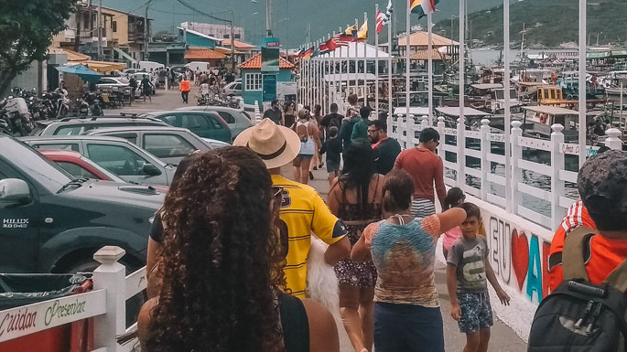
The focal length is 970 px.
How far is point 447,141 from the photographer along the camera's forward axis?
24783mm

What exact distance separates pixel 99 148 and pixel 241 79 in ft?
104

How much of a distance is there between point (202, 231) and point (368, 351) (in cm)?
470

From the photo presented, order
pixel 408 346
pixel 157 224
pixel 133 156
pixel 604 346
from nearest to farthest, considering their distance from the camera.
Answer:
pixel 604 346, pixel 157 224, pixel 408 346, pixel 133 156

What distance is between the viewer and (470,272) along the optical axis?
6.66 metres

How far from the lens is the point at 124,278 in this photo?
5958 millimetres

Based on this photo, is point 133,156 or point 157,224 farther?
point 133,156

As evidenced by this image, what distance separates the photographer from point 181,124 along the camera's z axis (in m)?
21.9

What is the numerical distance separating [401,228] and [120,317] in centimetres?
171

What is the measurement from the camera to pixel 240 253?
256 centimetres

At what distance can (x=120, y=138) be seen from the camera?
14.8 meters

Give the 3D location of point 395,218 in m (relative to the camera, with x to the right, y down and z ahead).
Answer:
(0.49, 0.25, 5.73)

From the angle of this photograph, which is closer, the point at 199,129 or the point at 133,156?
the point at 133,156

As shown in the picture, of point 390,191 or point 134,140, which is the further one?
point 134,140

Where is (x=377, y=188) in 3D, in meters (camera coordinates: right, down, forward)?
(0.49, 0.10, 7.31)

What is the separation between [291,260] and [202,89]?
50.2 meters

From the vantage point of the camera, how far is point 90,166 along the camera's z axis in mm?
11705

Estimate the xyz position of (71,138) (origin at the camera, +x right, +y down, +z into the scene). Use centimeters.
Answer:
(-334, -53, 1374)

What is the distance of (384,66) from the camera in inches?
2885

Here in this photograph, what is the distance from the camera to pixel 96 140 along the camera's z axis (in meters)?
13.9

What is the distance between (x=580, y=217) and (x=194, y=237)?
1.60m

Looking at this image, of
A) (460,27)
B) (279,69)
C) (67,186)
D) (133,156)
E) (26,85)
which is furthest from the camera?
(26,85)

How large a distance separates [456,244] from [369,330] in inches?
44.4
